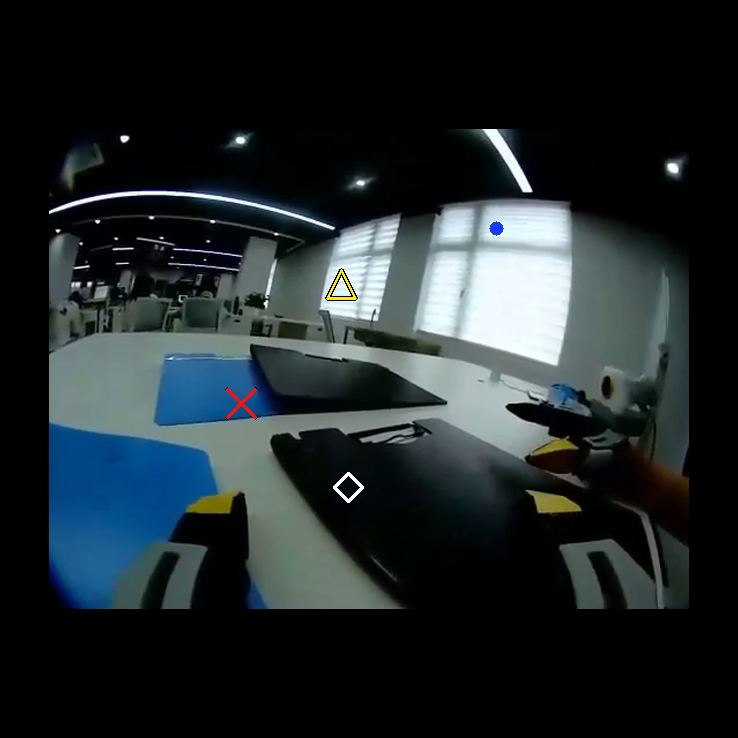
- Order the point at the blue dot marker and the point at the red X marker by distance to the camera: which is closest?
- The point at the red X marker.
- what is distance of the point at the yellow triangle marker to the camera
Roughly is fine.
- 418 centimeters.
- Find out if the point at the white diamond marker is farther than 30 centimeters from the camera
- No.
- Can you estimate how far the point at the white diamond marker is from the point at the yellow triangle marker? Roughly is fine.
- 437 centimeters.
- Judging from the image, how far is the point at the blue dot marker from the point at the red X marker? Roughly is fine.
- 286 centimeters.
